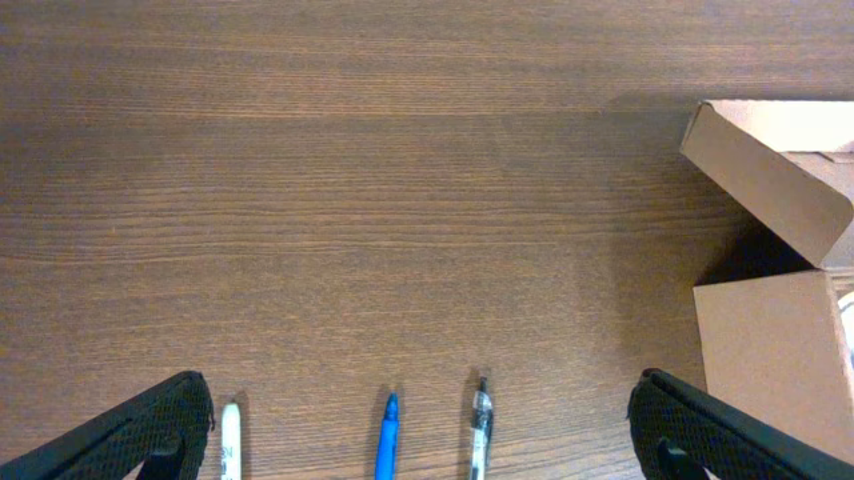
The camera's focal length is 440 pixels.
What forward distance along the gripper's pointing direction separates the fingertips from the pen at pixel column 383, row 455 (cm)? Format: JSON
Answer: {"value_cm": 11.7}
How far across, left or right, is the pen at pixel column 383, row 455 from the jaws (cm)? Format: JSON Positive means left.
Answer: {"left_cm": 2.8}
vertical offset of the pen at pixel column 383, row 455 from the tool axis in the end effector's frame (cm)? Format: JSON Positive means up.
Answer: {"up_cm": -17.3}
